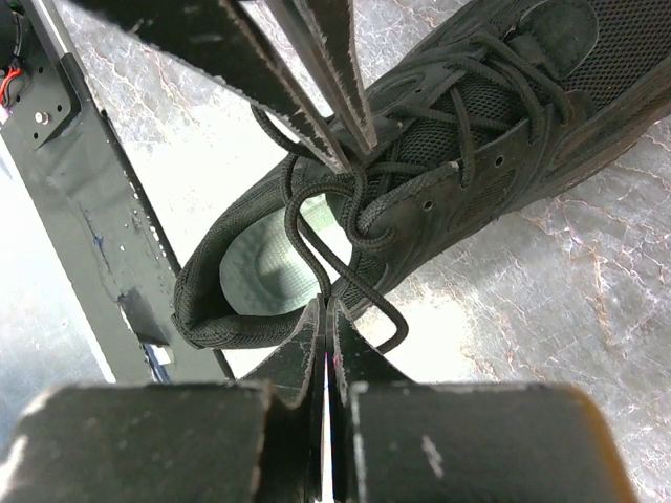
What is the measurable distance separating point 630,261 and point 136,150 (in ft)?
1.139

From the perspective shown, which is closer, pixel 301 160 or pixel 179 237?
pixel 301 160

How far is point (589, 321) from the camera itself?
218 mm

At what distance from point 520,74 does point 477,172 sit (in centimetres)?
3.9

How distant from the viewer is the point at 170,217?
1.065 feet

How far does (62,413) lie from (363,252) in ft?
0.383

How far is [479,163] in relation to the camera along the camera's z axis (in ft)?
0.463

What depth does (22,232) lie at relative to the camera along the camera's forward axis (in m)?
0.396

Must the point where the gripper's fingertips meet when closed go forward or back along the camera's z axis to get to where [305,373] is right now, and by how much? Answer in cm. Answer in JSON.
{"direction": "back", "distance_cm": 6.7}

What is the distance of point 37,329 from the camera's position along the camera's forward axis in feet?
1.317

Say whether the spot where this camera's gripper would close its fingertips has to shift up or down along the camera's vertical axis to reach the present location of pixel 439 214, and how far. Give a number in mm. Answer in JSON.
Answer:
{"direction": "up", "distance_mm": 34}

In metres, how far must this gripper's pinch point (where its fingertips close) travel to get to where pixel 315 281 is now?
0.074

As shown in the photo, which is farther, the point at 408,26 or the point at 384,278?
the point at 408,26

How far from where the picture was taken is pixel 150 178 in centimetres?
32.9

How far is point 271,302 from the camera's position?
230 mm

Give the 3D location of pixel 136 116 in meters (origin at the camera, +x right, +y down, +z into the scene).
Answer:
(-0.158, -0.109, 0.328)

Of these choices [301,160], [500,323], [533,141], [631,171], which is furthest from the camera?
[500,323]

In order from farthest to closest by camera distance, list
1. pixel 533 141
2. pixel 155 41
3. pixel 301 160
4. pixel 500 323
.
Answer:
1. pixel 500 323
2. pixel 301 160
3. pixel 533 141
4. pixel 155 41

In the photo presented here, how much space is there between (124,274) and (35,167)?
0.142m

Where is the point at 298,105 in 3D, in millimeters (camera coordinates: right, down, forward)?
(-8, -35, 97)

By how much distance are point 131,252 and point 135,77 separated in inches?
5.57

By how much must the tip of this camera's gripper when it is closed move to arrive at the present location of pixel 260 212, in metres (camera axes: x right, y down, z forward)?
(-0.031, -0.039, 0.035)

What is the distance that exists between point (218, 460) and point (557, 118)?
0.160m

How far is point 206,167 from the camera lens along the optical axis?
12.05 inches

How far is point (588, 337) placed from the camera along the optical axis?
0.219 m

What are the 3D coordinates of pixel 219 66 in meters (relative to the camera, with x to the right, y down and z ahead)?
(-0.022, -0.035, 0.078)

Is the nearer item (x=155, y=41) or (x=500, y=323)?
(x=155, y=41)
